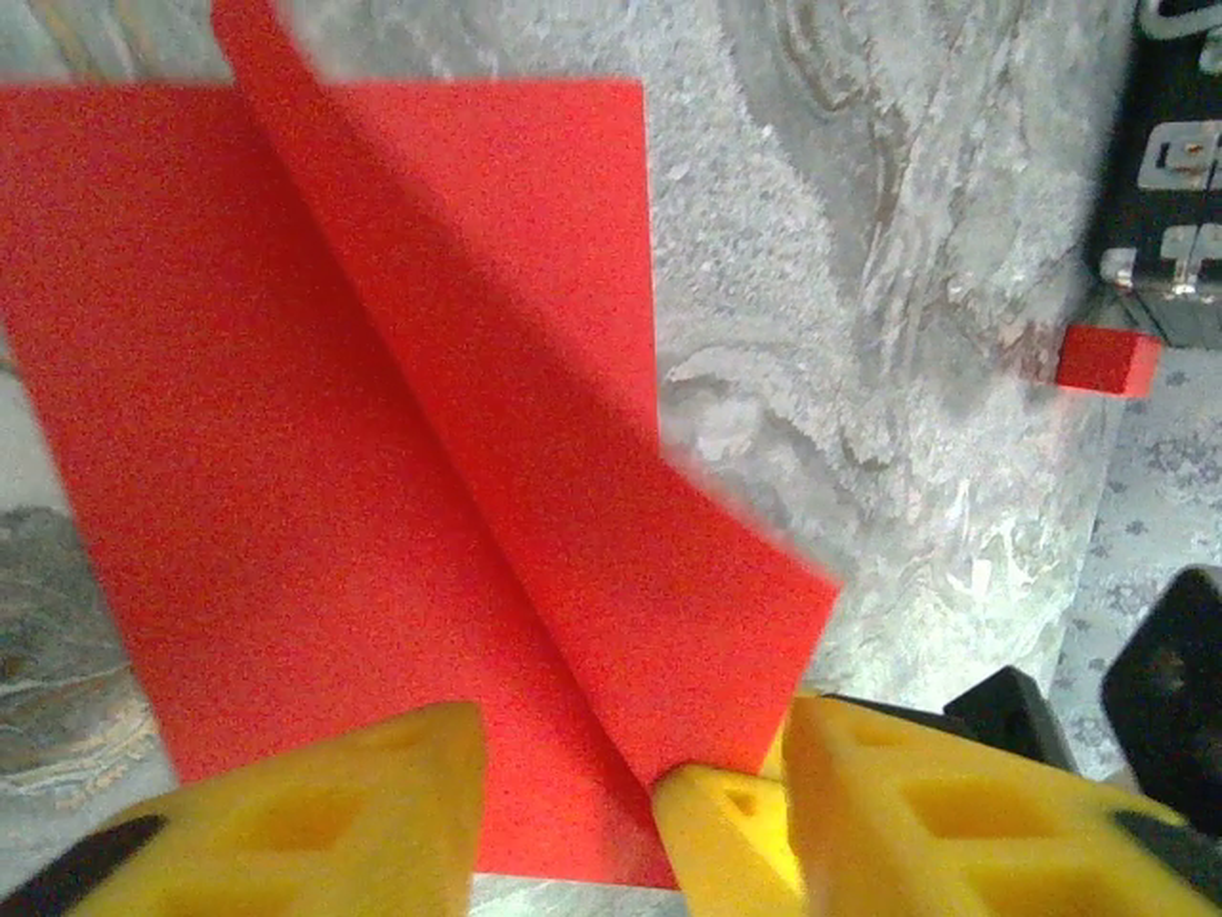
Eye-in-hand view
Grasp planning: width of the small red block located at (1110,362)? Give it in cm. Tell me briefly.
Probably around 2.9 cm.
